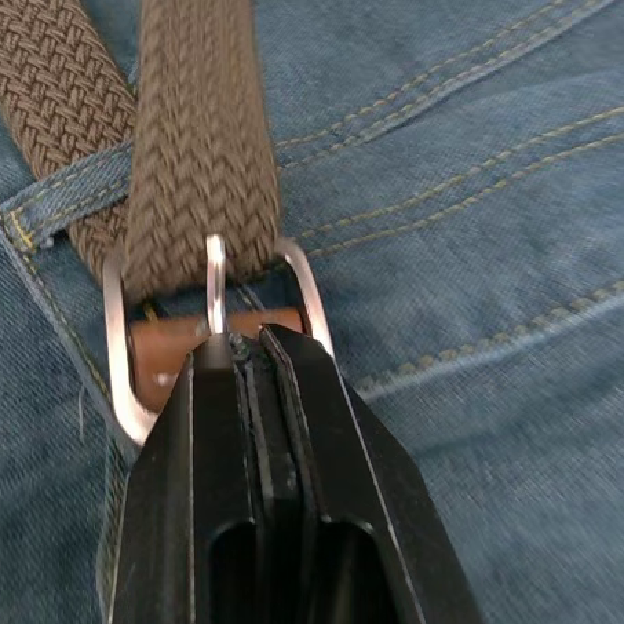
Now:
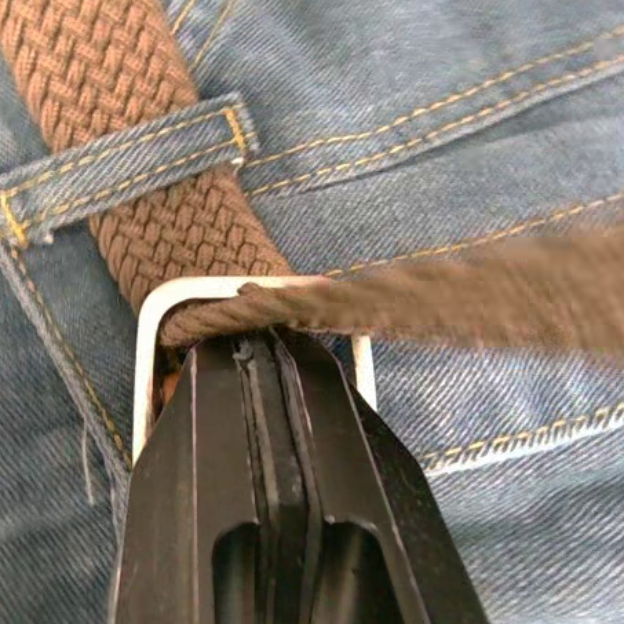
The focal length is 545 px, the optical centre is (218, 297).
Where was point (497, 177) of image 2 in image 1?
[416, 150]
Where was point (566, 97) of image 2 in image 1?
[478, 83]
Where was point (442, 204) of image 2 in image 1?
[372, 177]
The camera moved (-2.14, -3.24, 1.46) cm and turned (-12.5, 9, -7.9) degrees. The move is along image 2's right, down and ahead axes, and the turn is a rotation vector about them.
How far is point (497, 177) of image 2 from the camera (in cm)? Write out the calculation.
In image 1: (416, 150)
Lens distortion: small
With the camera's turn undone = (416, 150) rotated by (12.5, -9, 7.9) degrees = (362, 48)
Disparity in x = 362 − 497 = -135 px
Pixels from centre = 362 − 218 = 144 px
Depth = (focal length × move right − pixels from centre × move ahead) ÷ disparity = (545 × (-2.14) − 144 × 1.46) ÷ (-135) = (-1166.3 − 210.24) ÷ (-135) = -1376.54 ÷ (-135) = 10.2 cm
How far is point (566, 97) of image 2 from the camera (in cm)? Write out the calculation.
In image 1: (478, 83)
Lens distortion: small
With the camera's turn undone = (478, 83) rotated by (12.5, -9, 7.9) degrees = (437, -13)
Disparity in x = 437 − 566 = -129 px
Pixels from centre = 437 − 218 = 219 px
Depth = (focal length × move right − pixels from centre × move ahead) ÷ disparity = (545 × (-2.14) − 219 × 1.46) ÷ (-129) = (-1166.3 − 319.74) ÷ (-129) = -1486.04 ÷ (-129) = 11.5 cm
